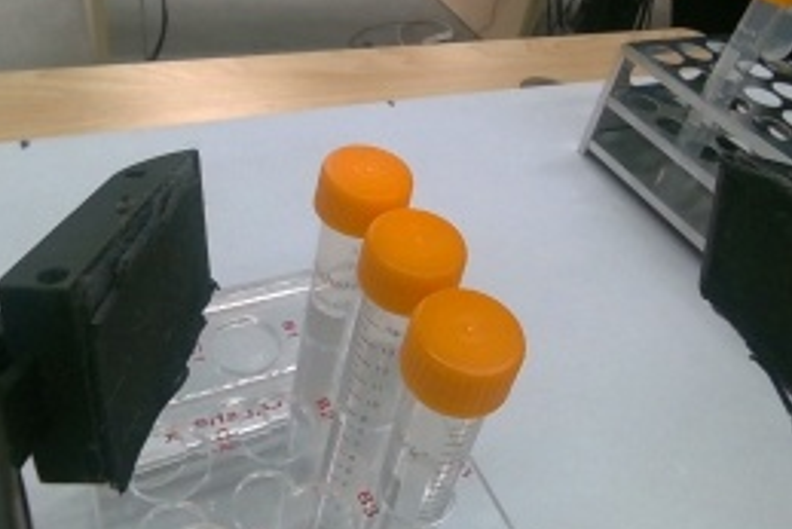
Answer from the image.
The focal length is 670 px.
Edge to edge, the orange cap at [463, 344] spans 2.0 cm.
